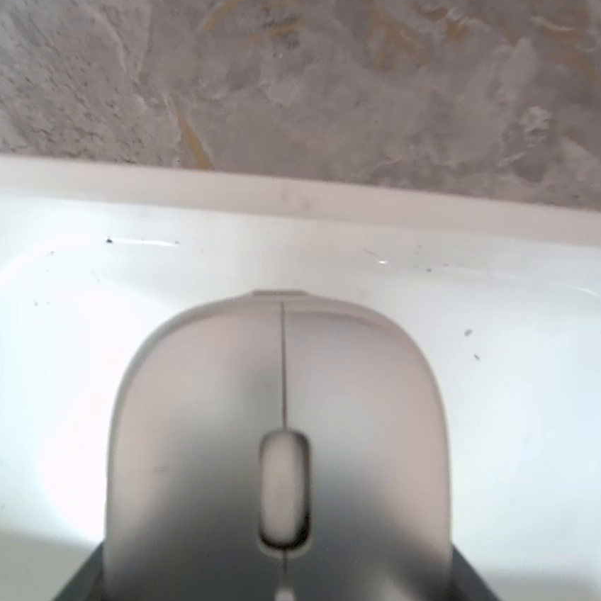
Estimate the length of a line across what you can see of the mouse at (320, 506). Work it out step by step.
Real size: about 5.2 cm
Edge pixels: (107, 506), (449, 506)
Size in pixels = 449 - 107 = 342 px
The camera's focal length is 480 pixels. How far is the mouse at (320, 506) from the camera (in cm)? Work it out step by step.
Distance = focal length * real size / size in pixels = 480 * 5.2 / 342 = 7.3 cm
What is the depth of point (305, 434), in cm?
7.2
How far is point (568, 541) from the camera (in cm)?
16.7
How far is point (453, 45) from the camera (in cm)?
13.9
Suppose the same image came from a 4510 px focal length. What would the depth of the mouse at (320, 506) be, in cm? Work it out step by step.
Distance = focal length * real size / size in pixels = 4510 * 5.2 / 342 = 68.6 cm
